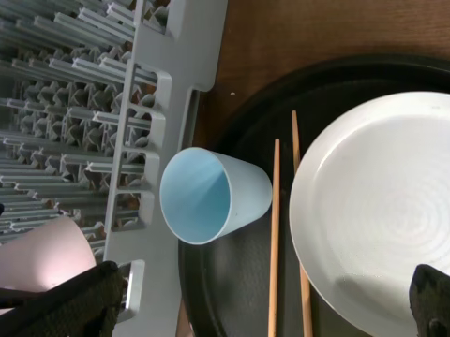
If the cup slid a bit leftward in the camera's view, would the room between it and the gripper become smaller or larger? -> Larger
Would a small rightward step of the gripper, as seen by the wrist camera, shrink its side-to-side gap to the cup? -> No
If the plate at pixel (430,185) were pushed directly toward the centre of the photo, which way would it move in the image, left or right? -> Left
